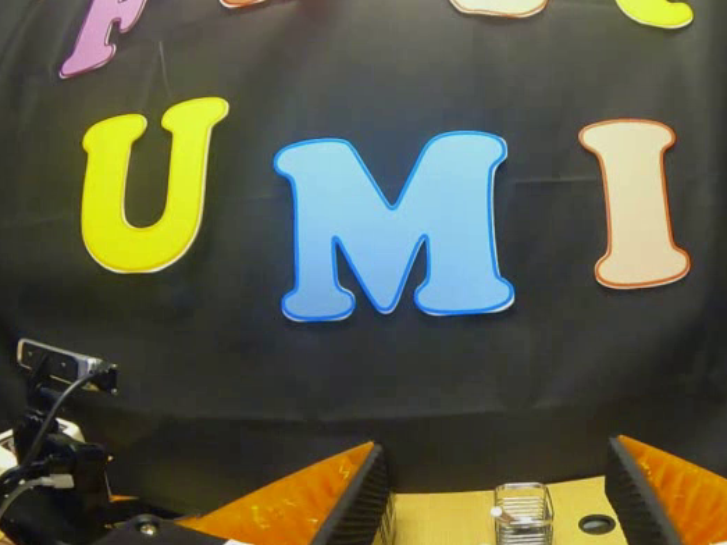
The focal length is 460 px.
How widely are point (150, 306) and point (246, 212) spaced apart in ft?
0.795

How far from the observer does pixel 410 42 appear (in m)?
0.593

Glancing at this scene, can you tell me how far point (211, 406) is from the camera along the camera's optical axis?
66.3 centimetres

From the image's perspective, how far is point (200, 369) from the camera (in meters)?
0.662

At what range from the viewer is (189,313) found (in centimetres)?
66.0

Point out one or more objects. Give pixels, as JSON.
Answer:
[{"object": "glass holder", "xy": [523, 520]}]

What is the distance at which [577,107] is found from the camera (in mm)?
555

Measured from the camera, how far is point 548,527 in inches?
17.49

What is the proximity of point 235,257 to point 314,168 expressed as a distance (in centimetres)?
18.6

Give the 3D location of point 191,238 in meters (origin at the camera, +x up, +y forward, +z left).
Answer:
(0.056, 0.652, 0.271)

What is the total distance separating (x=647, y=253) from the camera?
545 mm

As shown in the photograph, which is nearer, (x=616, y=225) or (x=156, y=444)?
(x=616, y=225)

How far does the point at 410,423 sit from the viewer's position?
2.034 ft

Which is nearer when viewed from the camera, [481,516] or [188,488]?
[481,516]

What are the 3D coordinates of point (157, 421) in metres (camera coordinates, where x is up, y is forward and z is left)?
(-0.287, 0.684, 0.380)

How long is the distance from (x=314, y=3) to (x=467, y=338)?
2.155 ft

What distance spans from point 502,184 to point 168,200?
0.514m
